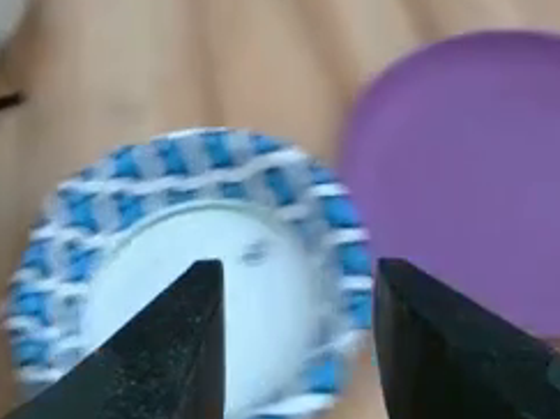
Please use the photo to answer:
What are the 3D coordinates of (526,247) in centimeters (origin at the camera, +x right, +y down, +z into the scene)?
(12.9, 1.9, 40.1)

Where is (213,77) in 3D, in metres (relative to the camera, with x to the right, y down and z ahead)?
(-0.046, -0.089, 0.498)

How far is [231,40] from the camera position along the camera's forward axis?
51.4 cm

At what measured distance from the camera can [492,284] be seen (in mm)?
391

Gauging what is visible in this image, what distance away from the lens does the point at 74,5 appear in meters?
0.553

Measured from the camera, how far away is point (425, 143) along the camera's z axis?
1.448 feet

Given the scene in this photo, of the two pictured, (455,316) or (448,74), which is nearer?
(455,316)

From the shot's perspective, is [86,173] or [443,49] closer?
[86,173]

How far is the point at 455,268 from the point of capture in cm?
39.8

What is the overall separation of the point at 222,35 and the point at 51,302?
0.745 ft

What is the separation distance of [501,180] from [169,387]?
0.382 m

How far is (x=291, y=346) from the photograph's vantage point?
389 millimetres

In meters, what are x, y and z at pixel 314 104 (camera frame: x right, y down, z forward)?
(0.021, -0.067, 0.476)

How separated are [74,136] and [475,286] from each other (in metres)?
0.268

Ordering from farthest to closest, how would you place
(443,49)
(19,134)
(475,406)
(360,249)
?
1. (19,134)
2. (443,49)
3. (360,249)
4. (475,406)

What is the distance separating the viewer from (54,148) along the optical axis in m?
0.482

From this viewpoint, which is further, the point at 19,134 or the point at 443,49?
the point at 19,134

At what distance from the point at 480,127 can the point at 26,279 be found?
0.270 m

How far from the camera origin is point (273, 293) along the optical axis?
40.8 centimetres

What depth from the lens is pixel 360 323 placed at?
0.352 m

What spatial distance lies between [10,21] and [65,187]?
18.1 cm

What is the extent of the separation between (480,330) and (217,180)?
1.146 ft

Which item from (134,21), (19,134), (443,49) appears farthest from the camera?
(134,21)
